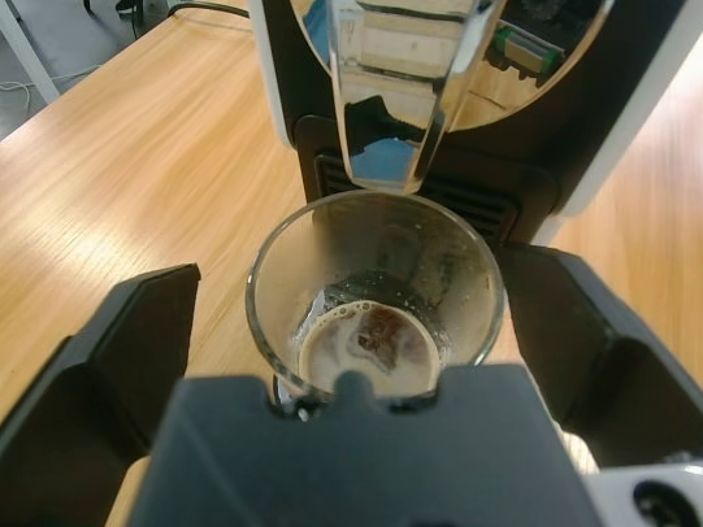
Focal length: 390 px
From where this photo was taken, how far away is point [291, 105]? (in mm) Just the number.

123

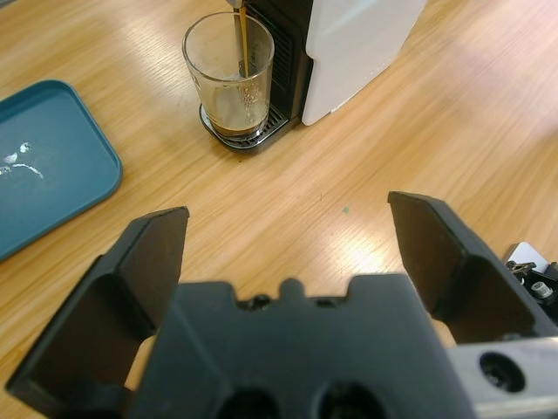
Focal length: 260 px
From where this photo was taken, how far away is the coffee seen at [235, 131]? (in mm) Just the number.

261

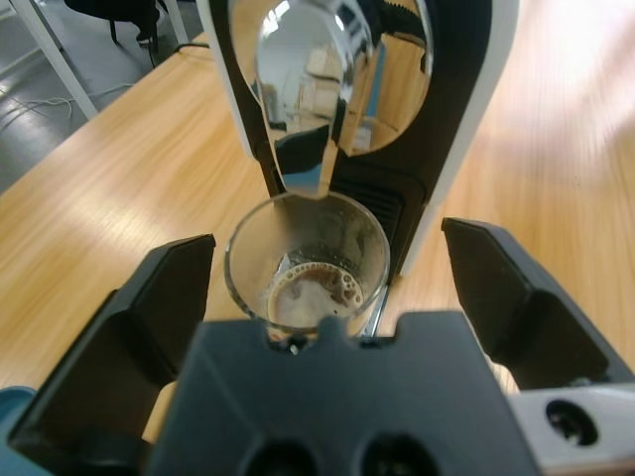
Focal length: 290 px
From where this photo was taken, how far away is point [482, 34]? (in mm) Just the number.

80

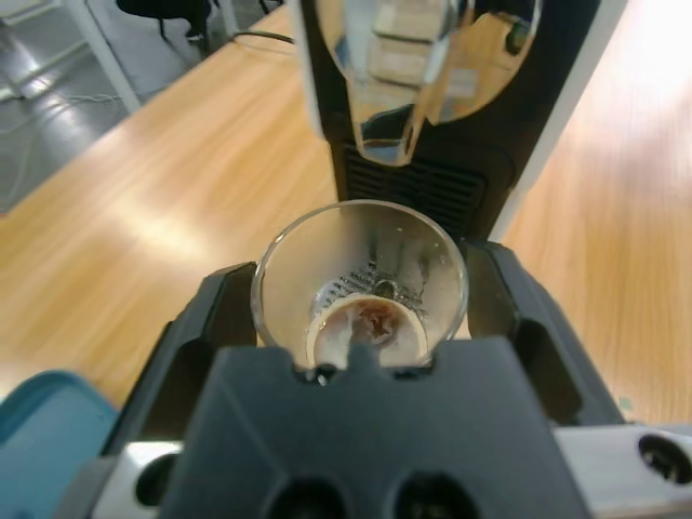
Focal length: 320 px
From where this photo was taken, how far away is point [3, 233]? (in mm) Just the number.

281

